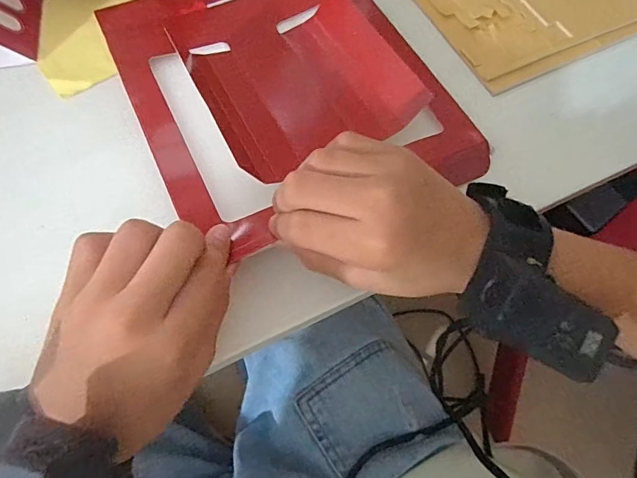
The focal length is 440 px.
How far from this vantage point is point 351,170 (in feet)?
0.65

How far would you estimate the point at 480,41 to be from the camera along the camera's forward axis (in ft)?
1.06

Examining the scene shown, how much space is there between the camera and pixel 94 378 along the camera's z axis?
0.18m

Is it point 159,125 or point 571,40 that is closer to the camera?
point 159,125

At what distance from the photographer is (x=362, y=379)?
0.37 m

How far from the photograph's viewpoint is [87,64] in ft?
1.00

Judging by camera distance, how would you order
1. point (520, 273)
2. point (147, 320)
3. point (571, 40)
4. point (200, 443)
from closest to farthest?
point (147, 320)
point (520, 273)
point (571, 40)
point (200, 443)

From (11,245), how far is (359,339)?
0.25 metres

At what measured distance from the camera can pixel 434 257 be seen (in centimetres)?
20.0

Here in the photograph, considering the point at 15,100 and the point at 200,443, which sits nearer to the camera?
the point at 15,100

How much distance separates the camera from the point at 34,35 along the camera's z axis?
1.026 ft

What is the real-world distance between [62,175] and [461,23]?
30.5 centimetres

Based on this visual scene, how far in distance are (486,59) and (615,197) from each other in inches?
13.20

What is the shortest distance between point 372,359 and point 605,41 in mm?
319

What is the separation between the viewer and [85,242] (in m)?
0.19

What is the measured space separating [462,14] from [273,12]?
151 mm

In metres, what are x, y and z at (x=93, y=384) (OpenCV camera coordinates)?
(-0.086, 0.054, 0.184)

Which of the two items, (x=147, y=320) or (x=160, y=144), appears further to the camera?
(x=160, y=144)

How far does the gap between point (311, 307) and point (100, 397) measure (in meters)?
0.12

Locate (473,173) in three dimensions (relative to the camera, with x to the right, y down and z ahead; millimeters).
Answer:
(105, -45, 290)

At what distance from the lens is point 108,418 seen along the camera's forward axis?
7.23 inches

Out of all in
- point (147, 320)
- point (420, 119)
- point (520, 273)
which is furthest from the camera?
point (420, 119)

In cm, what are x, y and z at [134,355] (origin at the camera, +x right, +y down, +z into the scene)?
(-7.0, 4.3, 18.0)
